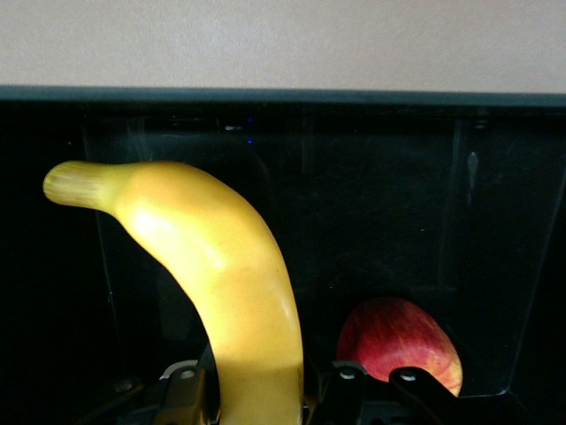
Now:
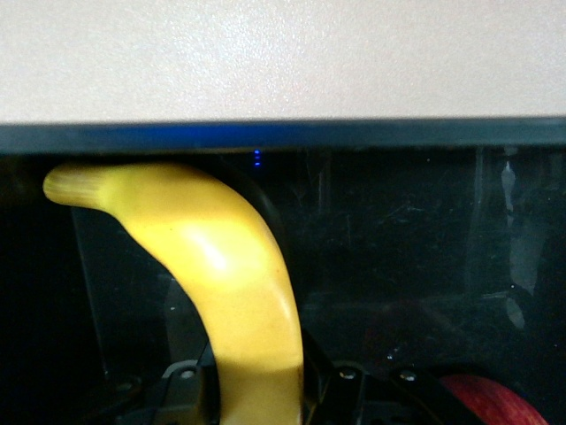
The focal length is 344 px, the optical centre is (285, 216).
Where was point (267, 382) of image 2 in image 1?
moved
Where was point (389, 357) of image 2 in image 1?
[328, 284]
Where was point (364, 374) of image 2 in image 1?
on the gripper
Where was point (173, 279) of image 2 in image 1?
hidden
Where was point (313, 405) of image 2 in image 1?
on the gripper
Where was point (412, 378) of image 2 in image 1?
on the gripper
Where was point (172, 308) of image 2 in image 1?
hidden
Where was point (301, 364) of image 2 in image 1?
on the gripper
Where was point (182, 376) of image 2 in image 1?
on the gripper
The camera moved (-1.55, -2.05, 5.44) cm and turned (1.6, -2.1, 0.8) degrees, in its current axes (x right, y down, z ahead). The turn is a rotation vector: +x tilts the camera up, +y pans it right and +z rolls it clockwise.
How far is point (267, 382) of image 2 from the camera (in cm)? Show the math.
In image 1: it moved, so can't triangulate
Depth ≈ 11.9 cm
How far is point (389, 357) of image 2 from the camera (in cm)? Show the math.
In image 1: (328, 284)
Lens distortion: small
Without the rotation = (328, 284) rotated by (-1.6, 2.1, -0.8) degrees = (342, 294)
Shift in y = 294 - 357 = -63 px
Pixels from centre = 294 - 216 = 78 px
Depth = (focal length × move down - pixels from centre × move ahead) / shift = (344 × (-2.05) - 78 × 5.44) / (-63) = (-705.2 - 424.32) / (-63) = -1129.52 / (-63) = 17.9 cm
